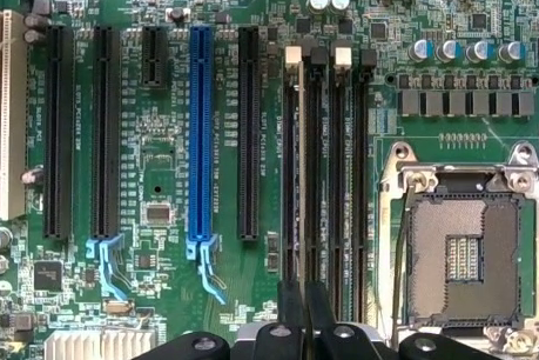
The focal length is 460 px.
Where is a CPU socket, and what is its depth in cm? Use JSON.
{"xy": [464, 247], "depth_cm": 20.4}
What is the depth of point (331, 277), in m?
0.202
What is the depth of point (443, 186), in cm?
20.5
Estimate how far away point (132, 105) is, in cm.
20.4
